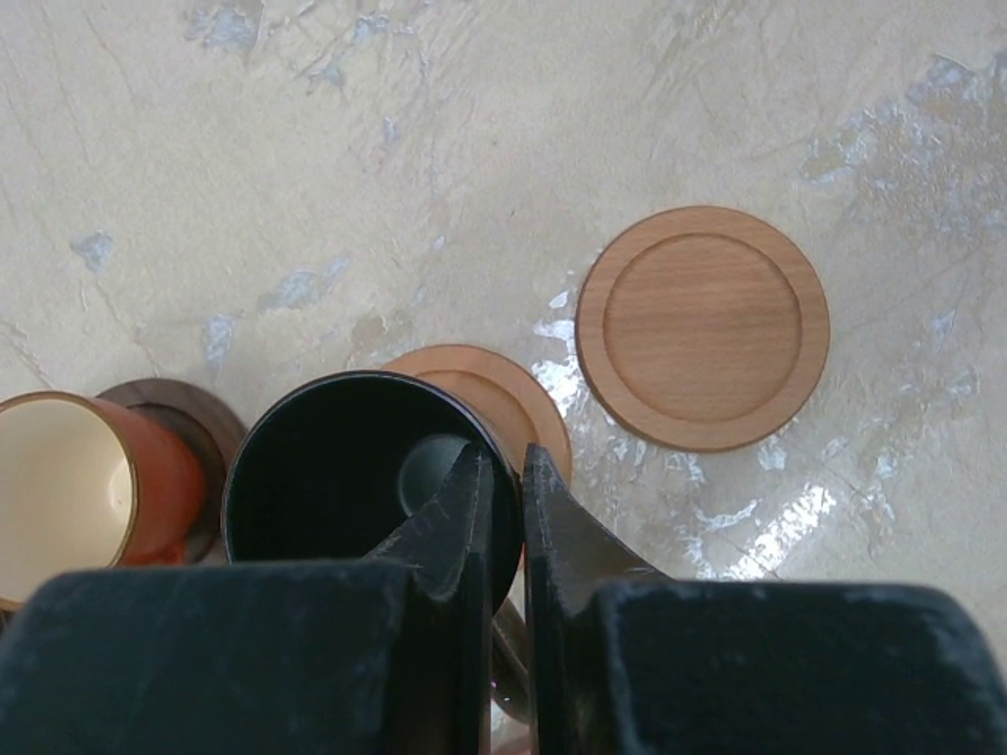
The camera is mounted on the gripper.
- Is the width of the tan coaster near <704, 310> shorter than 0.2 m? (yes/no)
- Yes.
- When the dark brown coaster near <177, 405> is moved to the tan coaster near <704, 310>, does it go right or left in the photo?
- Right.
